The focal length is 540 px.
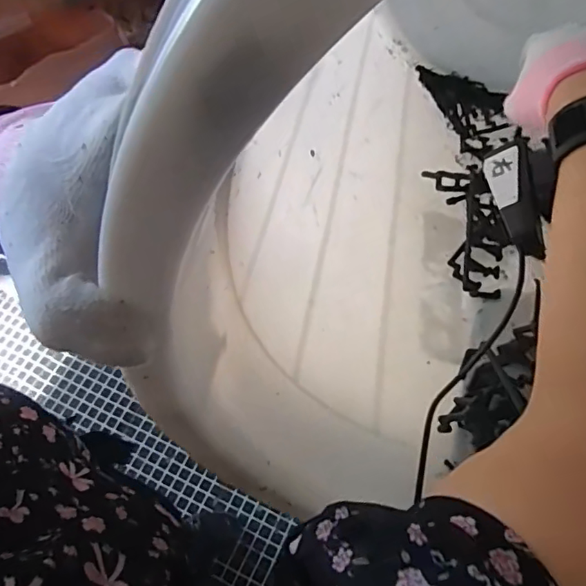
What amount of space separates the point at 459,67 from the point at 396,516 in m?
0.507

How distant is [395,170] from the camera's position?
1.598 ft

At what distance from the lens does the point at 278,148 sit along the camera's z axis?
0.982 feet

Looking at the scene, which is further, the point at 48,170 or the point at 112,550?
the point at 112,550

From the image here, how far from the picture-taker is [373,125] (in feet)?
1.571

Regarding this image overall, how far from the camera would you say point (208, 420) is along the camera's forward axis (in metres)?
0.241

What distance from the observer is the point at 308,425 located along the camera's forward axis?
321 mm

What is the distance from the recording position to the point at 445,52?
56.2 cm

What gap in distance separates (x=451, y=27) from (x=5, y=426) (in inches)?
20.44

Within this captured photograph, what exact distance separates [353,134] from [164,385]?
0.314 meters

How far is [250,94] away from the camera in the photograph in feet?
0.332

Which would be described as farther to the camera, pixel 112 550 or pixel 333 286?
pixel 333 286

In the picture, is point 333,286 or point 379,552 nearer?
point 379,552

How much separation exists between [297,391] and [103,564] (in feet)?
0.443

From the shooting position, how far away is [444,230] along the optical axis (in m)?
0.483

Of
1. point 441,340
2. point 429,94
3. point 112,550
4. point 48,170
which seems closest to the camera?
point 48,170

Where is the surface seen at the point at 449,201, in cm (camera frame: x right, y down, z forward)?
(14.2, -8.3, 49.8)

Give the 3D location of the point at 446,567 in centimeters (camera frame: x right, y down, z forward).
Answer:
(4.8, 8.5, 16.8)

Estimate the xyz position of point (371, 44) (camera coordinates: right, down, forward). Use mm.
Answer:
(73, -231, 511)

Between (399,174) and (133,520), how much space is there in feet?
1.160

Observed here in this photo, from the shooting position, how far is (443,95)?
0.567 m

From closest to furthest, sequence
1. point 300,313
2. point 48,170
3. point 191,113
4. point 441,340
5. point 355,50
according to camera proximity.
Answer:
point 191,113, point 48,170, point 300,313, point 441,340, point 355,50

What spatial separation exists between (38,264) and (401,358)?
292 millimetres
